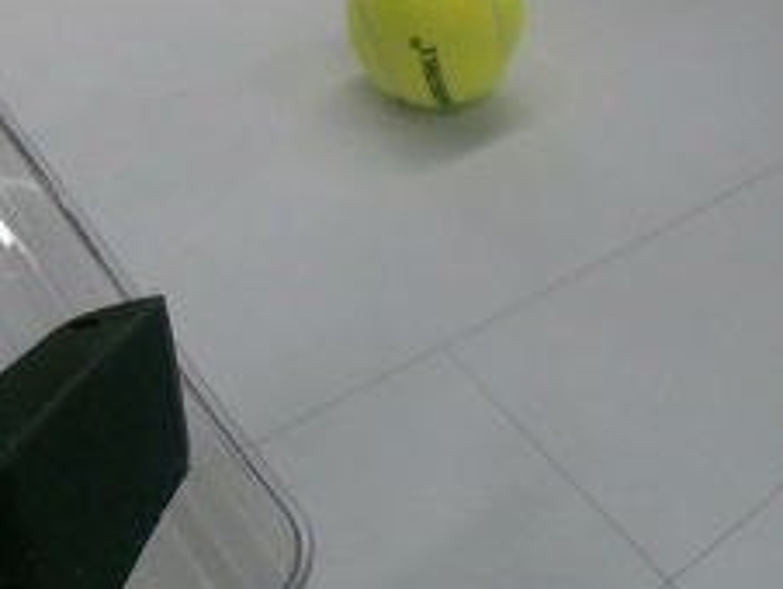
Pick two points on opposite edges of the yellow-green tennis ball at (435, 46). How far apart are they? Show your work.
Real size ≈ 5.8 cm
Endpoints: (355, 46), (514, 46)
Size in pixels = 514 − 355 = 159 px
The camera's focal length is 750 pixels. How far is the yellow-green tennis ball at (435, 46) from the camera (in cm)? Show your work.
Depth = focal length × real size ÷ size in pixels = 750 × 5.8 ÷ 159 = 27.4 cm
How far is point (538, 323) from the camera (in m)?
0.232
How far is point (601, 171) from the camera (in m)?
0.283
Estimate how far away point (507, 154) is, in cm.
28.6
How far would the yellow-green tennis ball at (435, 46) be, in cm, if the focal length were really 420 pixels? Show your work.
Depth = focal length × real size ÷ size in pixels = 420 × 5.8 ÷ 159 = 15.3 cm
